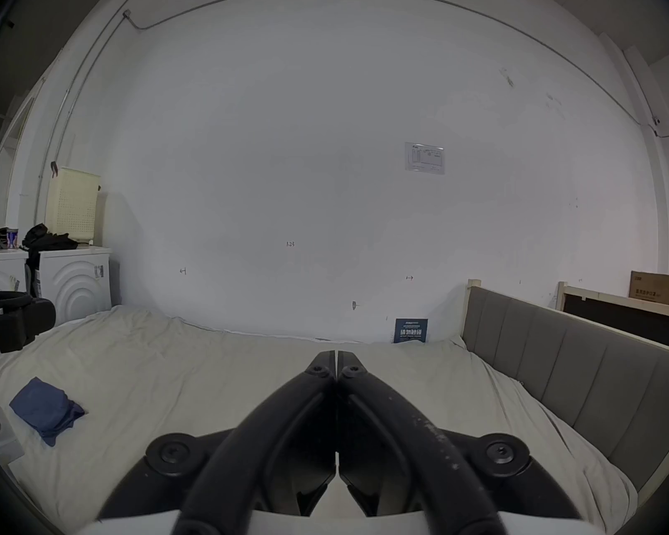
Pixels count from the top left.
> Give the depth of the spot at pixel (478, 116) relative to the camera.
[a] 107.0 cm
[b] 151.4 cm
[a] 107.0 cm
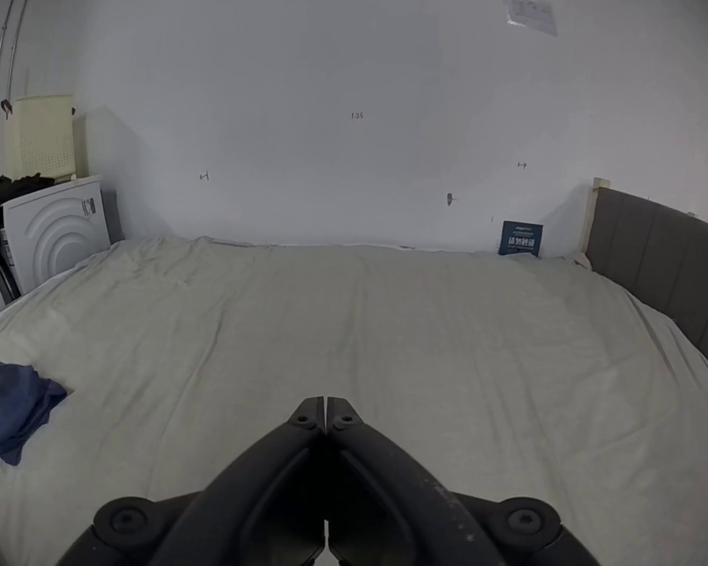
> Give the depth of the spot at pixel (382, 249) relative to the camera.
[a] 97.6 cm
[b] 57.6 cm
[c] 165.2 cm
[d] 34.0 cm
[a] 97.6 cm
